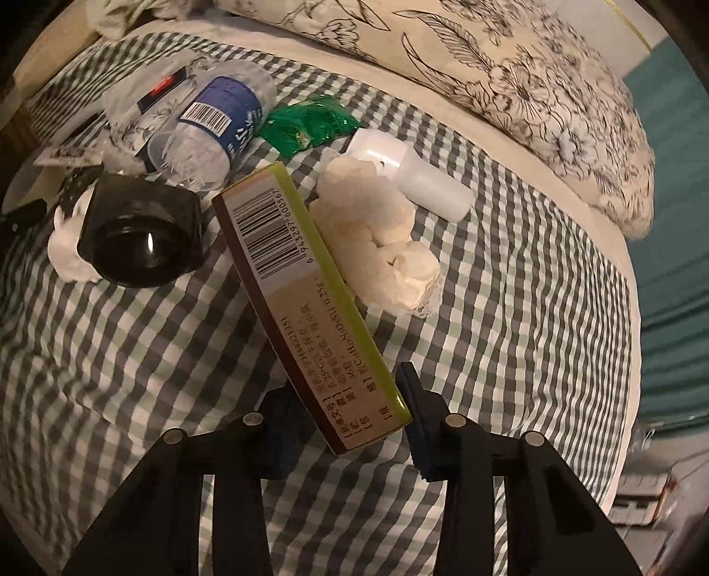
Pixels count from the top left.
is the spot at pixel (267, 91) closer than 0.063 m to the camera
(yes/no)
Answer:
No.
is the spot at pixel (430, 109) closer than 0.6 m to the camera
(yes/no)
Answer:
Yes.
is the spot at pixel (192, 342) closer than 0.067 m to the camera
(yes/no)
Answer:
No.
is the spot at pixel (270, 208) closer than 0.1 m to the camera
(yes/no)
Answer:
Yes.
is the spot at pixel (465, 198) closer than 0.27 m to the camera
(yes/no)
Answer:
Yes.
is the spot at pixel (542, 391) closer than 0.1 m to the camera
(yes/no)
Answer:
No.
